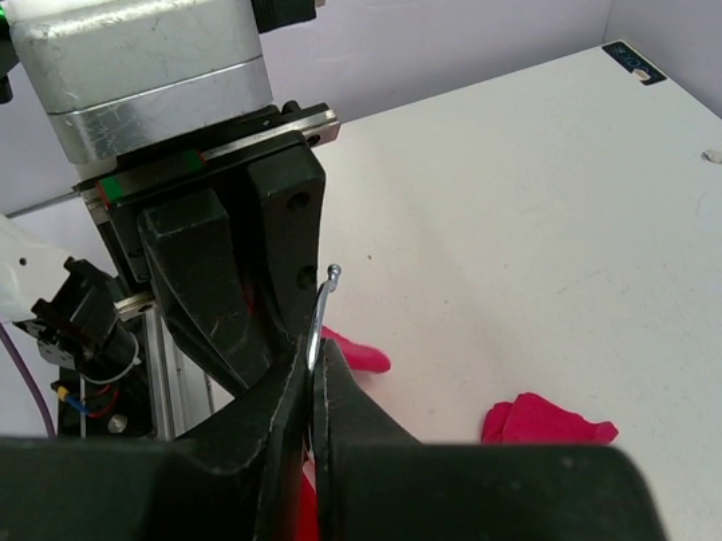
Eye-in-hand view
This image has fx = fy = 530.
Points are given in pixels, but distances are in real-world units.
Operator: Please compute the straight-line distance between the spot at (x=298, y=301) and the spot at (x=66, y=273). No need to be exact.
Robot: My estimate is 35 centimeters.
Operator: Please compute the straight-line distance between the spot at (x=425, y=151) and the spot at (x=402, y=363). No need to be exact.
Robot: My estimate is 32 centimeters.
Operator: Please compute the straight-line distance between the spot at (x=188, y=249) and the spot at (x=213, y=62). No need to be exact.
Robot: My estimate is 6 centimeters.
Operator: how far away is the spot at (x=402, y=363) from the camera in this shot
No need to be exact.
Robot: It's about 53 centimeters away.
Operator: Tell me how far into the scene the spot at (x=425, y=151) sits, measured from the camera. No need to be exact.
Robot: 72 centimeters from the camera.
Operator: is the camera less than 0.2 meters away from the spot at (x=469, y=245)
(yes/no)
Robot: no
